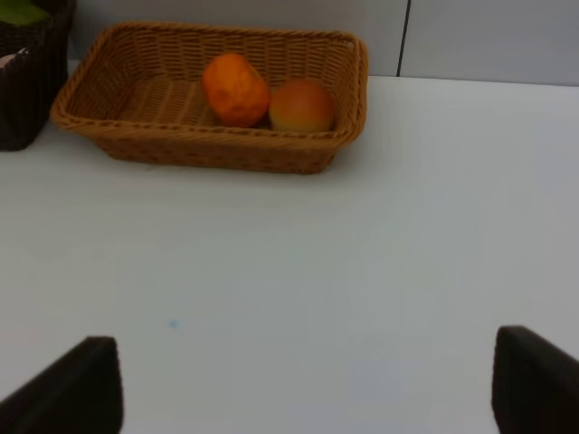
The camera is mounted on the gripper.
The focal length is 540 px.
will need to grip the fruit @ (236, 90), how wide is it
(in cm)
It's about 6 centimetres across.
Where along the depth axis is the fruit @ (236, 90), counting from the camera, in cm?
I'd say 50 centimetres.
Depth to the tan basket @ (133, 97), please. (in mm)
Maybe 581 millimetres.
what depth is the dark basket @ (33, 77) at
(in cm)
Roughly 51 centimetres from the viewpoint.
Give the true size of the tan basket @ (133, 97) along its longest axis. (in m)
It's about 0.27 metres long.
